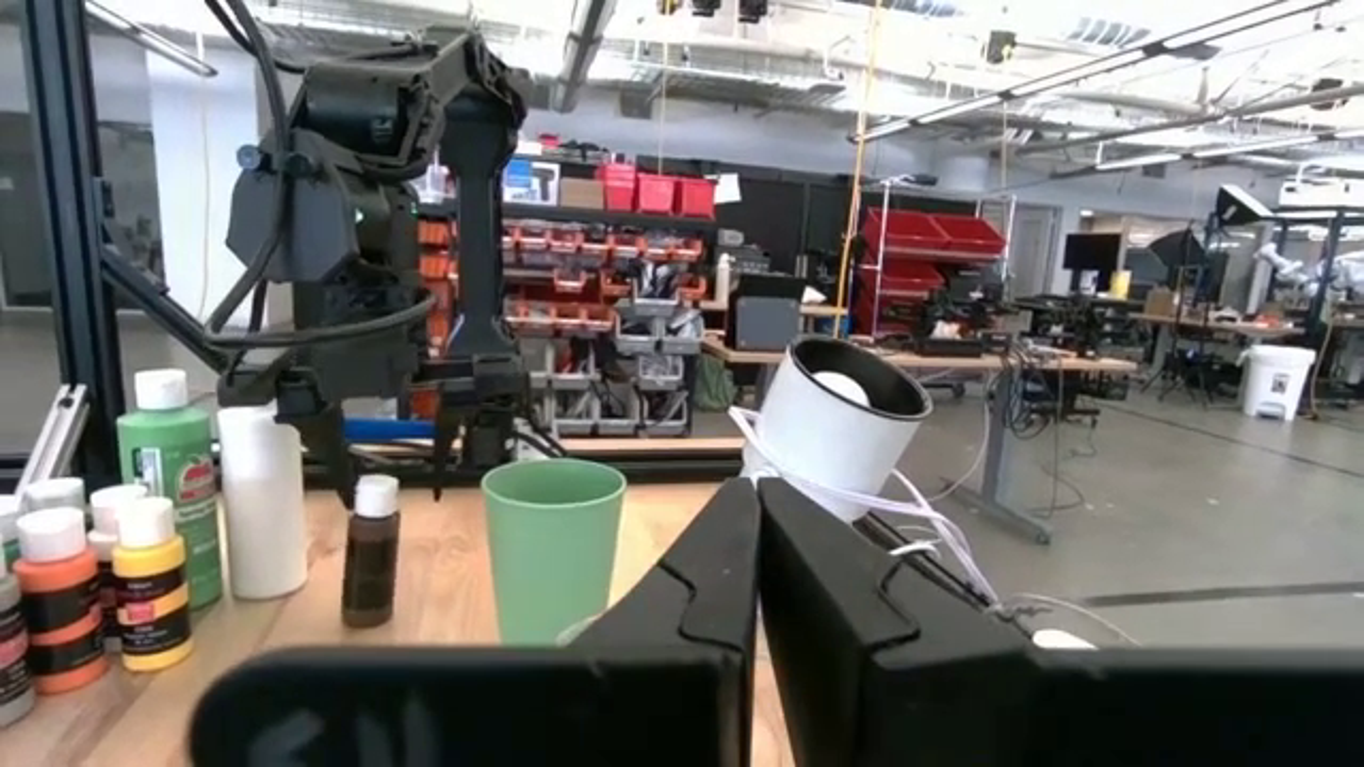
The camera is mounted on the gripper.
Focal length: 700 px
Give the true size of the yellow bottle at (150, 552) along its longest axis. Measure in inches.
Estimated 4.1 inches.

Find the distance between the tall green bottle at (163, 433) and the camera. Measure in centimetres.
About 44.5 centimetres.

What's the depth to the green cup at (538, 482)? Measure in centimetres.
Depth: 44.9 centimetres.

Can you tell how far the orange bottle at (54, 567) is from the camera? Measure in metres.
Maybe 0.377 metres.

